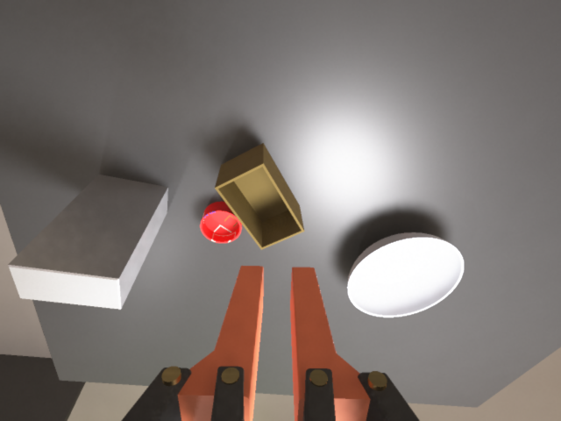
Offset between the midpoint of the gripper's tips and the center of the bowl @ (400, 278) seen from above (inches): 7.3 inches
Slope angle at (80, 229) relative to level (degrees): 90°
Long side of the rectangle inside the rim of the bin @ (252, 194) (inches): 2.7 inches
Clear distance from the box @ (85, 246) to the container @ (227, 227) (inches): 1.3 inches
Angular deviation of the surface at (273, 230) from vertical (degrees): 0°
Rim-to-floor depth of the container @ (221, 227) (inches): 0.5 inches
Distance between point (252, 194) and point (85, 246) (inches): 5.3 inches
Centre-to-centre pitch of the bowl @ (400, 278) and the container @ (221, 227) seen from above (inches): 7.6 inches
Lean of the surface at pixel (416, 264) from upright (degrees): 90°
